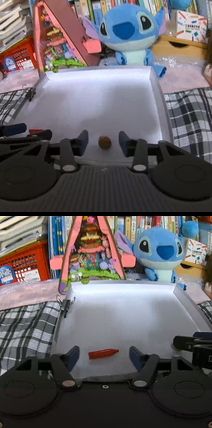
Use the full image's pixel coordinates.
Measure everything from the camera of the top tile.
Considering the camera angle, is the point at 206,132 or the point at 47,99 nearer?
the point at 206,132

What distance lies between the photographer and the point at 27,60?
0.385 metres

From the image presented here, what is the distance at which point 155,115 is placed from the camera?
208 mm

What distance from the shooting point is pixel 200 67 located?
0.966 feet

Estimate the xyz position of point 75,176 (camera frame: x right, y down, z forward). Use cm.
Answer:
(-1.4, 3.3, 4.9)

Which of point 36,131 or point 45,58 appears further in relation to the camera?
point 45,58

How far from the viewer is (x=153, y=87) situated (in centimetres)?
24.9

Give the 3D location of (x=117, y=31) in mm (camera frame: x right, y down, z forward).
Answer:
(23, -155, 217)

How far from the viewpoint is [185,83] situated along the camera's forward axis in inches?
10.24

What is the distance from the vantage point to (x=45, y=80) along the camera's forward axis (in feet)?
1.026

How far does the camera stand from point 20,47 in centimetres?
33.9

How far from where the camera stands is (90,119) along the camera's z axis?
0.715 feet

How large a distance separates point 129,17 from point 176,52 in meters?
0.210

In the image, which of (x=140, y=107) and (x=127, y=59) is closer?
(x=140, y=107)

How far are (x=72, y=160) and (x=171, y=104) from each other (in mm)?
222

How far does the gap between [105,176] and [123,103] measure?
0.628 ft

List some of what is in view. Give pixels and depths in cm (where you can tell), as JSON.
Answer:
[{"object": "red crayon", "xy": [36, 130]}, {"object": "small brown ball", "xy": [104, 142], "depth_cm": 17.3}]

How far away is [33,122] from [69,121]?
8.6cm
